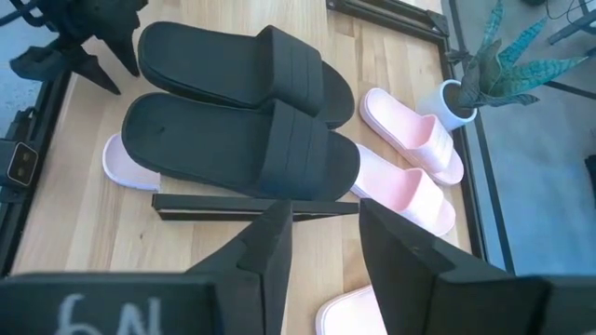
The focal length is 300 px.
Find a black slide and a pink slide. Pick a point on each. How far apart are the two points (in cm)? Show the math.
Black slide: at (218, 68), depth ~ 31.4 cm
Pink slide: at (414, 133), depth ~ 58.6 cm
Difference in the image plane ~ 31.4 cm
Depth difference = 58.6 - 31.4 = 27.2 cm
Distance = sqrt(difference in the image plane**2 + depth difference**2) = sqrt(31.4**2 + 27.2**2) = 41.5 cm
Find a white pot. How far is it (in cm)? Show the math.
Pixel: (431, 105)
Opposite edges: (434, 91), (460, 126)
Size in pixels = sqrt((460 - 434)**2 + (126 - 91)**2) = 44 px
Real size ~ 8.8 cm
Distance = focal length * real size / size in pixels = 300 * 8.8 / 44 = 60.0 cm
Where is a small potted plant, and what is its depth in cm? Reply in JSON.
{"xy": [495, 83], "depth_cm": 50.7}
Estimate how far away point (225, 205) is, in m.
0.272
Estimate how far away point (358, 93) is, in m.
0.610
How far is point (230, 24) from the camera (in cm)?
37.5
